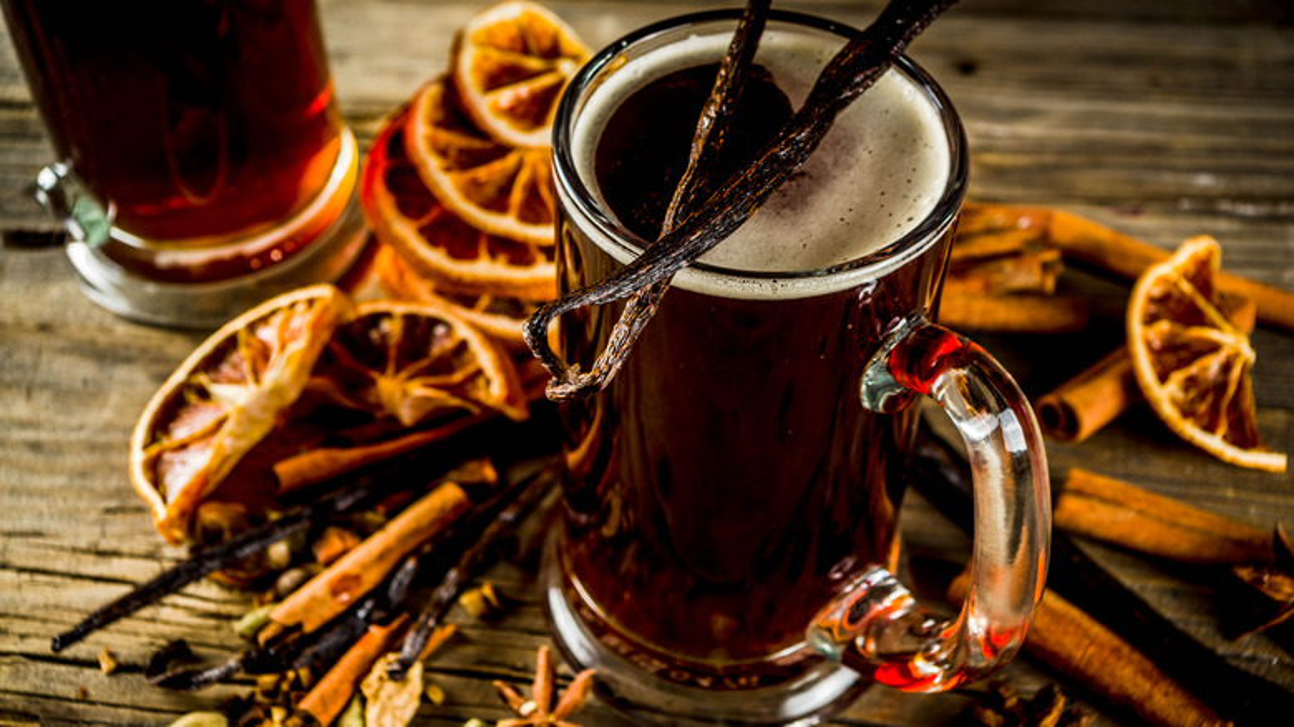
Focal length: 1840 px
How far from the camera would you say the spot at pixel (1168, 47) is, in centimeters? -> 50.6 centimeters
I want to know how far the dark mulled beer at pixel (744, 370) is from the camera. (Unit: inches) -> 12.2 inches
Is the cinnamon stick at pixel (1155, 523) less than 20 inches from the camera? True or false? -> true
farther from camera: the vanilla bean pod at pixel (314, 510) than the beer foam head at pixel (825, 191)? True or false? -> true
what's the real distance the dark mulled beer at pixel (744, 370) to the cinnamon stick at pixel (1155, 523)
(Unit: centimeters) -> 12.6 centimeters
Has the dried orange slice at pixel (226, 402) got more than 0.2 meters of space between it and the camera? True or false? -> true
